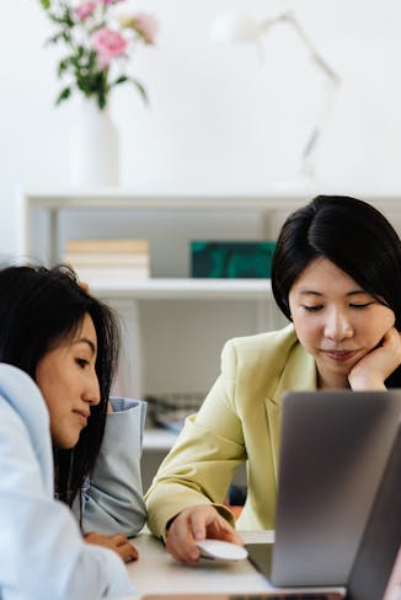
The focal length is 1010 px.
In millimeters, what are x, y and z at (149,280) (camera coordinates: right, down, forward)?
(-141, -52, 2792)

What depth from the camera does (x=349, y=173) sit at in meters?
3.08

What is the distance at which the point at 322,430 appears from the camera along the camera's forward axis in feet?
3.42

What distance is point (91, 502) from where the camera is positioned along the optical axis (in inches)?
56.9

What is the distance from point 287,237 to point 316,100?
4.99 ft

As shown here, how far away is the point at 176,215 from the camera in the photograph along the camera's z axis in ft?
10.2

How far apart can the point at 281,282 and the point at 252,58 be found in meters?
1.56

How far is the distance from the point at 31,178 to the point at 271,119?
75 centimetres

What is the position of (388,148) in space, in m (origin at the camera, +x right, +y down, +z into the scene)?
(0.57, -0.46, 3.08)

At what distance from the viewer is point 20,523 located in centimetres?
95

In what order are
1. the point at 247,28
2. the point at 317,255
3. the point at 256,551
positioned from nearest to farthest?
the point at 256,551 → the point at 317,255 → the point at 247,28

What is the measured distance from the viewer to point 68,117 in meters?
3.08

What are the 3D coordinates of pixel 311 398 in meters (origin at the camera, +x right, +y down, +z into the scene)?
(0.11, 0.10, 1.03)

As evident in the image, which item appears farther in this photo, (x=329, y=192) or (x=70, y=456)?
(x=329, y=192)

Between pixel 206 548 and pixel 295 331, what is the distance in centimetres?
58

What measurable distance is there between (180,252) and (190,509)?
1.80 metres

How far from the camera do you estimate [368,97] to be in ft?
10.1

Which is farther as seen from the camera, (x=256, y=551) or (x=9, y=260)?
(x=9, y=260)

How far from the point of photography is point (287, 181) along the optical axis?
3031mm

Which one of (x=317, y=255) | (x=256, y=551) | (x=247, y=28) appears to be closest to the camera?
(x=256, y=551)

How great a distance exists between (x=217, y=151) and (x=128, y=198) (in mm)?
406

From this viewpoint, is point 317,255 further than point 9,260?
No

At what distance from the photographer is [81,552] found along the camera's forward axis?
0.97 meters
